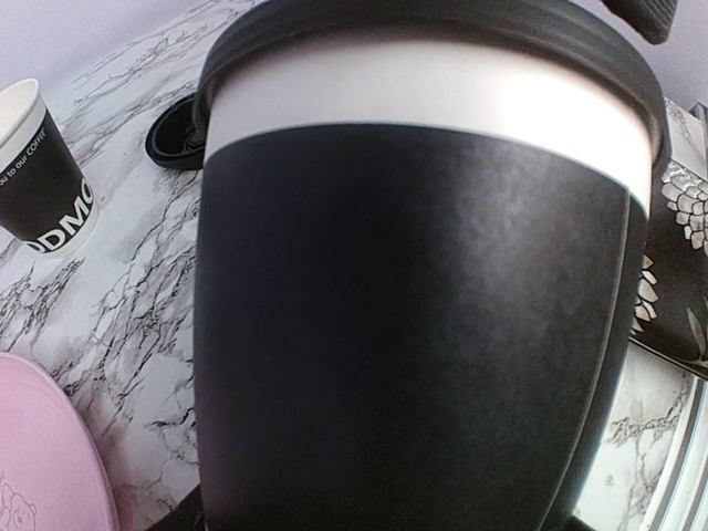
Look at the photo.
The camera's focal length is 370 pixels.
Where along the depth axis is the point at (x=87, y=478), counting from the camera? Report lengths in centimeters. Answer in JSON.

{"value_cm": 14.3}

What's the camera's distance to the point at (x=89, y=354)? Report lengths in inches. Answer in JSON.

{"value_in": 7.2}

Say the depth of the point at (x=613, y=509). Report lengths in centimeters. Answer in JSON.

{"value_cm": 14.0}

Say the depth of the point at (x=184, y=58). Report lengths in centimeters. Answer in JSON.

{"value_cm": 34.4}

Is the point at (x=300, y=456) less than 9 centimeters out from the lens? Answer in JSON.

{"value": true}

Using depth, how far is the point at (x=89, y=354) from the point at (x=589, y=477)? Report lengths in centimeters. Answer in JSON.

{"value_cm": 29.2}

